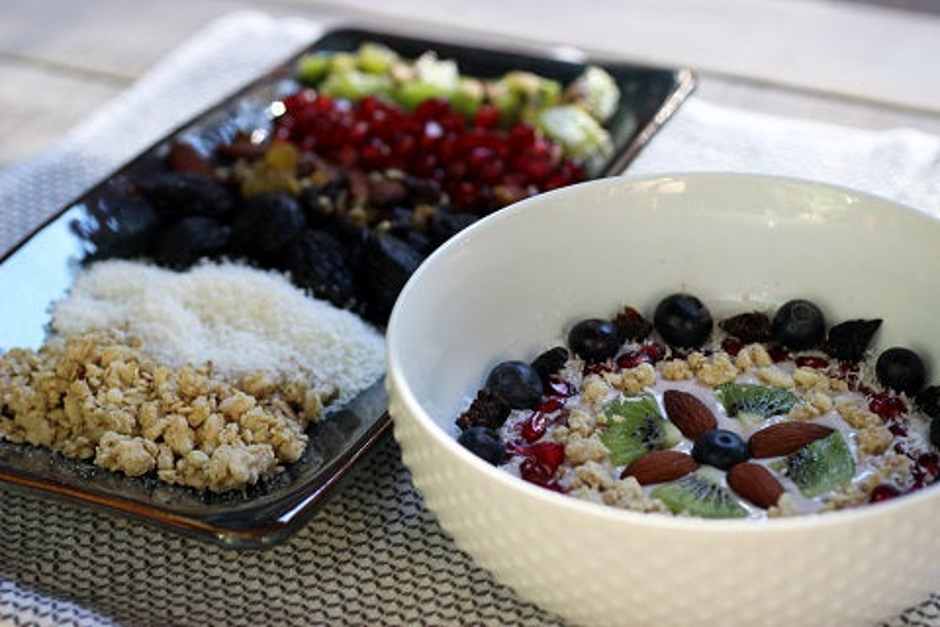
Measure the width of the blueberry seen at (682, 320) from the image. A rough figure will do. Answer: 17 mm
Quick question, how long is the kiwi slice seen at (700, 496)? A rough figure will do. Answer: 24 mm
Could you estimate how far the almond seen at (786, 437) is from the camera? A rough figure will do. Answer: 499 mm
